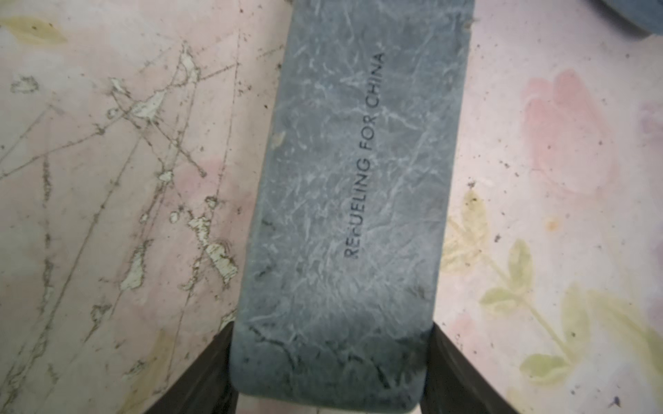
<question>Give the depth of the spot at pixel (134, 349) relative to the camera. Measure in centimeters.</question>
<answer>9.6 centimetres</answer>
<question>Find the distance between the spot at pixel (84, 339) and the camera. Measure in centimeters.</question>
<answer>9.5 centimetres</answer>
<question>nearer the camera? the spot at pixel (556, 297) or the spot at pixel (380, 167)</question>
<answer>The spot at pixel (380, 167)</answer>
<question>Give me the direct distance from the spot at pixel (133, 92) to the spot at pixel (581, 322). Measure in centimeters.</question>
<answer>24.4 centimetres</answer>
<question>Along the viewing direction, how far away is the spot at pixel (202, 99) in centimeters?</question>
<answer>10.6 centimetres</answer>
